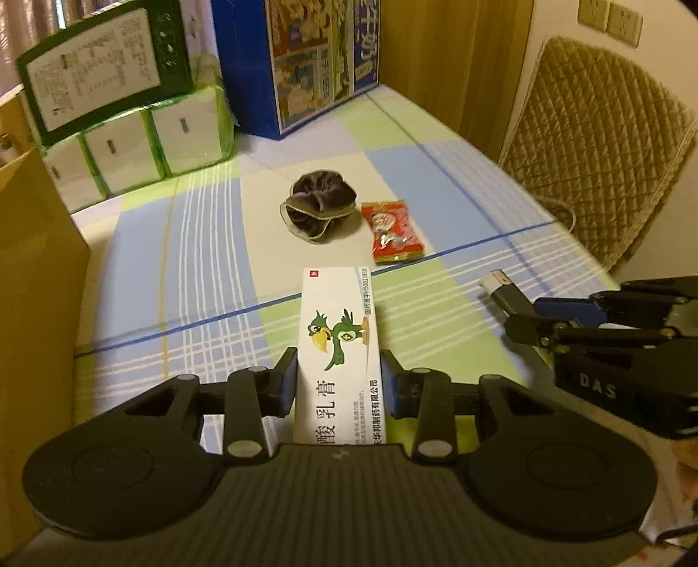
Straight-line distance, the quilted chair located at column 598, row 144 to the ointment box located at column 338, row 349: 741 millimetres.
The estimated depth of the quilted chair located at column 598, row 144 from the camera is 502 millimetres.
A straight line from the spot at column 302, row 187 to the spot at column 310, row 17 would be 257 millimetres long.
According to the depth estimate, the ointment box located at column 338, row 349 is 151 millimetres from the camera.
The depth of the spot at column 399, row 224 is 263 millimetres.
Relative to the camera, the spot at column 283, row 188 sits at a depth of 325 millimetres.
